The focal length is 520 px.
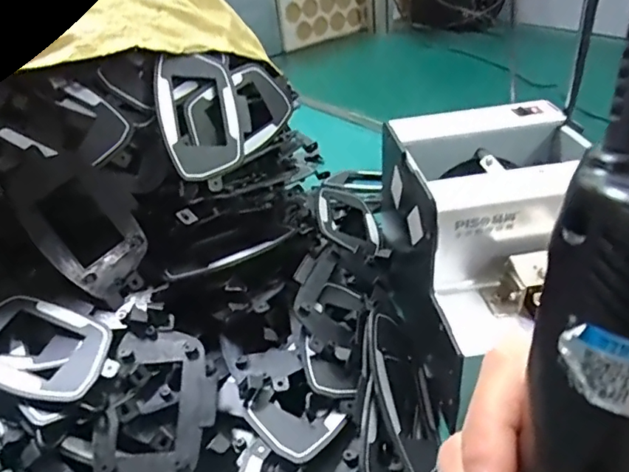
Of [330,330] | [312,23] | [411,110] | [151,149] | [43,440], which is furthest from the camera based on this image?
[411,110]

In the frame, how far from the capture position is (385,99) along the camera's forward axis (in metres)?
1.218

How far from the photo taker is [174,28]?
0.385 metres

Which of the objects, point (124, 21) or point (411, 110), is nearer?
point (124, 21)

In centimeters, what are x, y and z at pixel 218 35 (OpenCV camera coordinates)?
(-7.5, -15.6, 40.8)

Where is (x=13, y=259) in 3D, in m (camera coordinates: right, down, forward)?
(-0.214, 0.017, 0.373)

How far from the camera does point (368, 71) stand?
3.863ft

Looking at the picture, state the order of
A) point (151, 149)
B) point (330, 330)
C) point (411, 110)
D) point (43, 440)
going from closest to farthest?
point (43, 440) < point (330, 330) < point (151, 149) < point (411, 110)

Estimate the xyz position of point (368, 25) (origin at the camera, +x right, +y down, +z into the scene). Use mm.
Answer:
(118, -460, 1143)

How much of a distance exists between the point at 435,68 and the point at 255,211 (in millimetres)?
758

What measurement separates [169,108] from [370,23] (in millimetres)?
881

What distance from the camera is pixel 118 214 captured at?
0.355m

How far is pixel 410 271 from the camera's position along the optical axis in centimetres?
42.0

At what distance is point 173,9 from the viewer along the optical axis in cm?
39.1

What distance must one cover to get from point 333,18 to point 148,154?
33.35 inches

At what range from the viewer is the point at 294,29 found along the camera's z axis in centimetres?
106.7

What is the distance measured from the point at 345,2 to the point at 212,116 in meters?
0.838

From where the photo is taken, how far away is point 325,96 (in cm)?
120.9

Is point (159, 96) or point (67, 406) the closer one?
point (67, 406)

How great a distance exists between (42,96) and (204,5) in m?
0.142

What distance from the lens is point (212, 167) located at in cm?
37.5

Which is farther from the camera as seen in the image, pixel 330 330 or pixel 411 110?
pixel 411 110

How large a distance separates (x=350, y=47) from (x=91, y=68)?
2.845 ft
